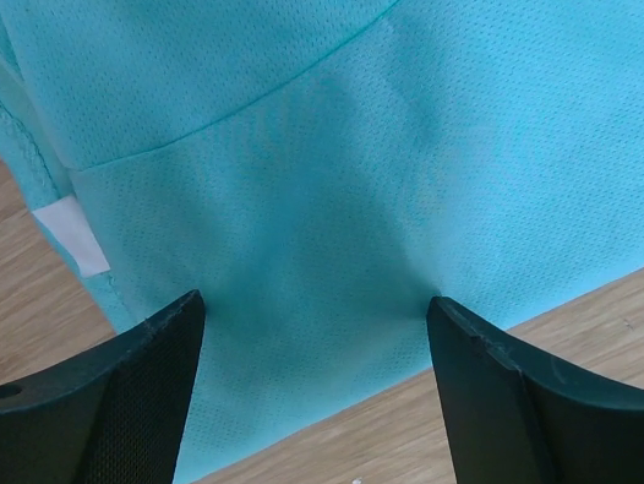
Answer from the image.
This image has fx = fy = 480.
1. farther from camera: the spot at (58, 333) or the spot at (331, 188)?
The spot at (58, 333).
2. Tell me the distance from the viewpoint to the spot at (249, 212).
14.1 centimetres.
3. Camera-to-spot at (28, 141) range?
14.0 centimetres.
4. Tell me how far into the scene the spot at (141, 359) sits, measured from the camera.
9.9 centimetres.
